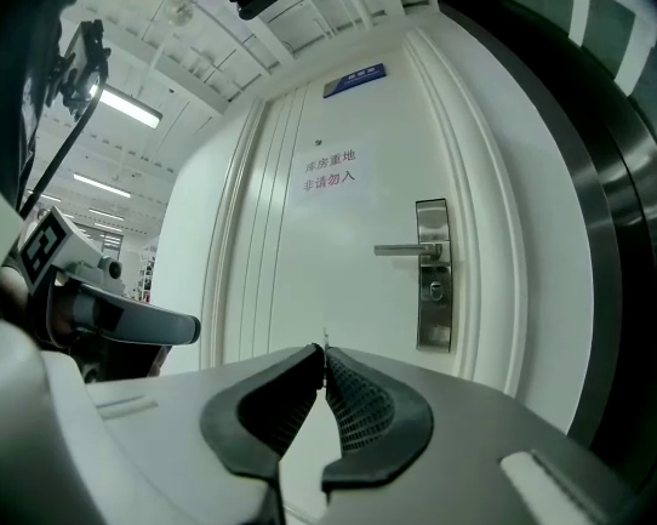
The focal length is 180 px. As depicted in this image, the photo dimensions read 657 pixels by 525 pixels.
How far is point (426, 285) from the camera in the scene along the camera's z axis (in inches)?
13.87

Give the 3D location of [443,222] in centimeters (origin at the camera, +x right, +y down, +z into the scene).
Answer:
(24.6, -8.5, 35.3)

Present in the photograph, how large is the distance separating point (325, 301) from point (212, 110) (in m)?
2.141

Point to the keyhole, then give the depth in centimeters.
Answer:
(432, 292), 34.3 centimeters

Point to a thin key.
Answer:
(326, 344)

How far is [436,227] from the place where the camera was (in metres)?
0.359

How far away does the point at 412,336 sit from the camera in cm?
34.9

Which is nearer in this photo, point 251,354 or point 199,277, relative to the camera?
point 251,354

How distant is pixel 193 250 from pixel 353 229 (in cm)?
92.4

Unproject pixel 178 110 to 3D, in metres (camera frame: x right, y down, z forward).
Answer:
(-1.712, -1.737, 1.337)

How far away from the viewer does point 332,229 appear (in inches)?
19.74

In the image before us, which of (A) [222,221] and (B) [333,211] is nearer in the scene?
(B) [333,211]

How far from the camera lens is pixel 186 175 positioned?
1408 millimetres

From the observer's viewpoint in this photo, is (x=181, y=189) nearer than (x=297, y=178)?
No

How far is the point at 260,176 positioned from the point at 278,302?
22.30 inches

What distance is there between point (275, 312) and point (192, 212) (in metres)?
1.007

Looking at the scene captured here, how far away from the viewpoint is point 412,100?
43.9cm

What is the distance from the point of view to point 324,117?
2.038 feet

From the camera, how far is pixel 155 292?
127.1 centimetres
